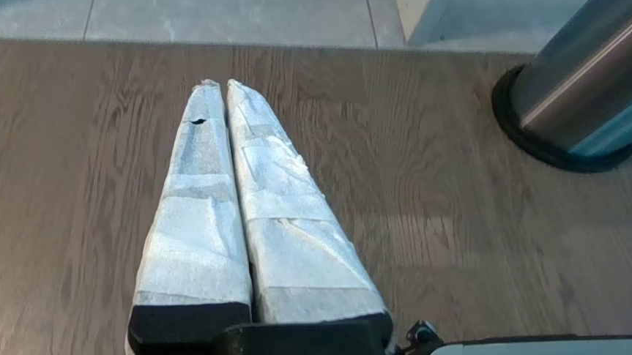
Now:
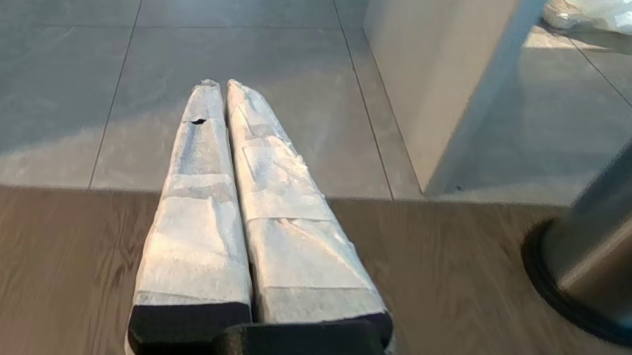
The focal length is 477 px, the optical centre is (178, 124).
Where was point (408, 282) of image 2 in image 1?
[384, 120]
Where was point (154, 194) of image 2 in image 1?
[147, 44]
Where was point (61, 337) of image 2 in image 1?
[65, 168]
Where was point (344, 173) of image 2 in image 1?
[334, 24]
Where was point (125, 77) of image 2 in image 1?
out of view
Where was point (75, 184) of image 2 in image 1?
[69, 36]
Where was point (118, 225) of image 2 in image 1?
[113, 73]
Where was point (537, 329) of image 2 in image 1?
[495, 157]
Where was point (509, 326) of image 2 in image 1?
[470, 155]
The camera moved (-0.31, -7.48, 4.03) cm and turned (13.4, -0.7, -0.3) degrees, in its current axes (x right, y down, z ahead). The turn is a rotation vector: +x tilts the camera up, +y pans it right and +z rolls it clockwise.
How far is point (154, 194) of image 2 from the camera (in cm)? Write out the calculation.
Match in image 1: (147, 44)
Lens distortion: small
With the camera's turn undone = (147, 44) rotated by (-13.4, 0.7, 0.3) degrees = (153, 156)
Parallax in y = 156 - 194 = -38 px
Pixels from centre = 156 - 124 = 32 px
Depth = (focal length * move down - pixels from centre * move ahead) / parallax = (477 * (-7.48) - 32 * 4.03) / (-38) = (-3567.96 - 128.96) / (-38) = -3696.92 / (-38) = 97.3 cm
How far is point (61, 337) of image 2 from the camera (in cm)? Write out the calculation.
Match in image 1: (65, 168)
Lens distortion: small
With the camera's turn undone = (65, 168) rotated by (-13.4, 0.7, 0.3) degrees = (65, 284)
Parallax in y = 284 - 337 = -53 px
Pixels from centre = 284 - 124 = 160 px
Depth = (focal length * move down - pixels from centre * move ahead) / parallax = (477 * (-7.48) - 160 * 4.03) / (-53) = (-3567.96 - 644.8) / (-53) = -4212.76 / (-53) = 79.5 cm
